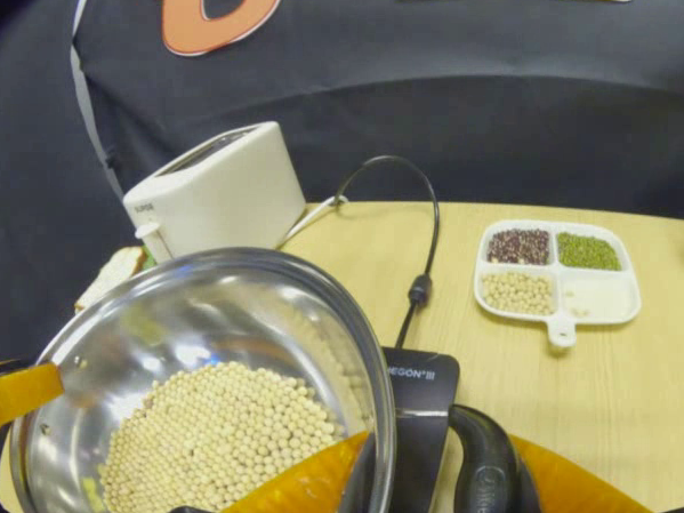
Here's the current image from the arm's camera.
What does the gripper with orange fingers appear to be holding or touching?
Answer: A shiny metal bowl
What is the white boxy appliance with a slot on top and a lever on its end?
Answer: It is a toaster.
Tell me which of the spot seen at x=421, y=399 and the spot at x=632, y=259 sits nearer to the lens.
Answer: The spot seen at x=421, y=399 is nearer the lens.
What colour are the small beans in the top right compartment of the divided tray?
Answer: Green
